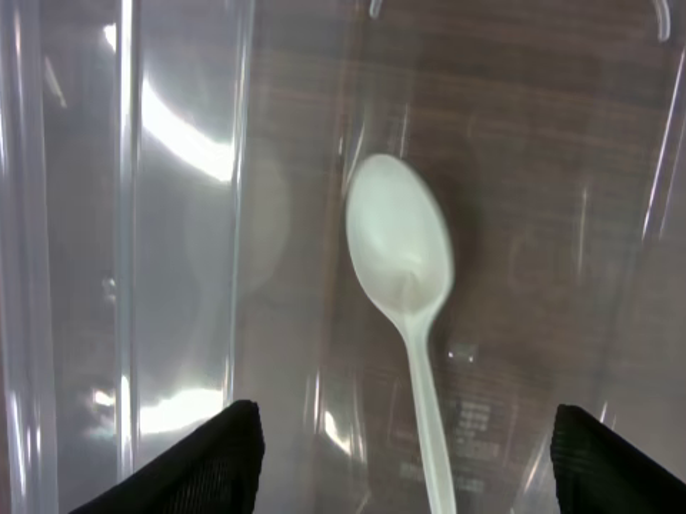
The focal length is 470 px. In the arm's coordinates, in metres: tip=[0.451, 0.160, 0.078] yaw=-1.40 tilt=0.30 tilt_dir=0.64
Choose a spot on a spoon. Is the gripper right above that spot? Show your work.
Spoon: at (408, 279)
Where the gripper would land: (435, 315)
Offset right in the image ≈ -0.010 m
Offset up in the image ≈ 0.014 m
Image right, in the arm's axes = (cos(yaw), sin(yaw)) = (cos(-1.40), sin(-1.40)) = (0.170, -0.985)
Image up, in the arm's axes = (-sin(yaw), cos(yaw)) = (0.985, 0.170)
Move = offset right * image right + offset up * image up = -0.010 * (0.170, -0.985) + 0.014 * (0.985, 0.170) = (0.012, 0.012) m
New position = tip + move = (0.451, 0.160) + (0.012, 0.012) = (0.463, 0.172) m
Distance to move = sqrt(0.012^2 + 0.012^2) = 0.017 m
Lined up (within 0.02 m)? 0.017 < 0.02, so yes
